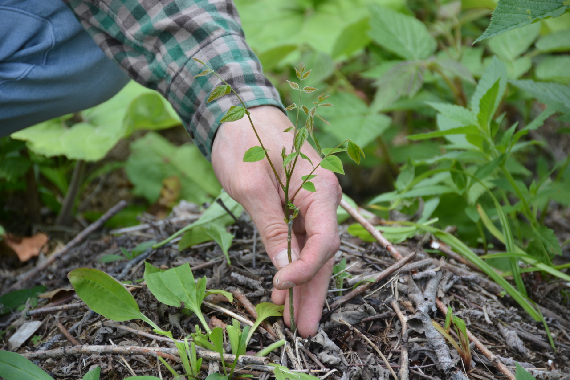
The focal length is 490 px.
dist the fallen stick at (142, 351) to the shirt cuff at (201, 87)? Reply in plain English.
That's roughly 20.4 cm.
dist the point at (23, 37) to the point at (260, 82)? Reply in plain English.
That's roughly 21.0 cm.
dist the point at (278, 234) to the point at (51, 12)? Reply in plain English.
That's roughly 28.7 cm.
